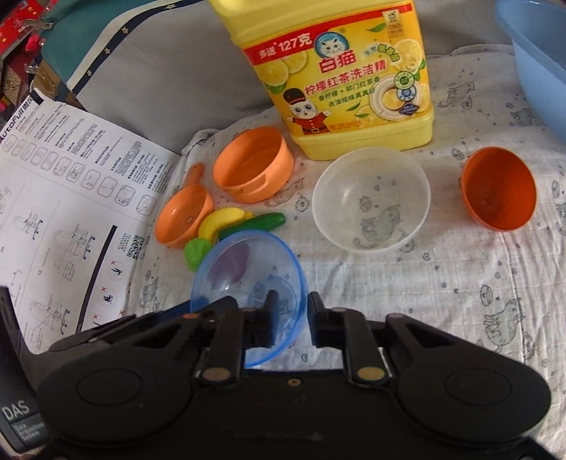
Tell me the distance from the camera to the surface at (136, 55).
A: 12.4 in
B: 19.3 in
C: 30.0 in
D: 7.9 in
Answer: A
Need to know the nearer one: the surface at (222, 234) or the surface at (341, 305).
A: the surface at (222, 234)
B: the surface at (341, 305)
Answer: B
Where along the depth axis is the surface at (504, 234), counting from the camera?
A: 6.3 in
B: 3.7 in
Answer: A
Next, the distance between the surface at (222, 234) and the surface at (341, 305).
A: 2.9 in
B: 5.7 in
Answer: B
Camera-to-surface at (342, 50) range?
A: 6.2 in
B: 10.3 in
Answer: A
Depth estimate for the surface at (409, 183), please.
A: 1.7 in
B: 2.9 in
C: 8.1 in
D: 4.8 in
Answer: C
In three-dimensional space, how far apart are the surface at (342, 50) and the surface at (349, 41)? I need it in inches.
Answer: 0.4 in
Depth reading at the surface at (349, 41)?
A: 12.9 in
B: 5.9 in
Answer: B
